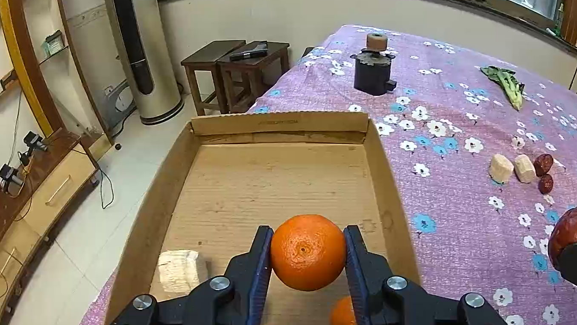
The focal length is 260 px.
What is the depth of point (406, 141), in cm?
31.5
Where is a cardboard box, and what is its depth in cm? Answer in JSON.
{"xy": [231, 175], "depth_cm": 26.0}
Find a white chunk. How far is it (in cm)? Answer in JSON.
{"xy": [183, 271], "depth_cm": 15.4}
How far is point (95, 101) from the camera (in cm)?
140.4
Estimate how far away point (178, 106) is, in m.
1.809
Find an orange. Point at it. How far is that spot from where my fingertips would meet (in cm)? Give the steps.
Where the fingertips would meet: pixel (306, 233), depth ≈ 13.1 cm
Orange: pixel (307, 246), depth ≈ 10.1 cm
Ahead = object depth - fingertip depth = 10.1 - 13.1 = -3.0 cm
Right of the fingertips ≈ 0.0 cm
Down from the fingertips ≈ -0.3 cm
Straight-line distance = sqrt(ahead^2 + right^2 + down^2) = sqrt((-3.0)^2 + 0.0^2 + (-0.3)^2) = 3.0 cm
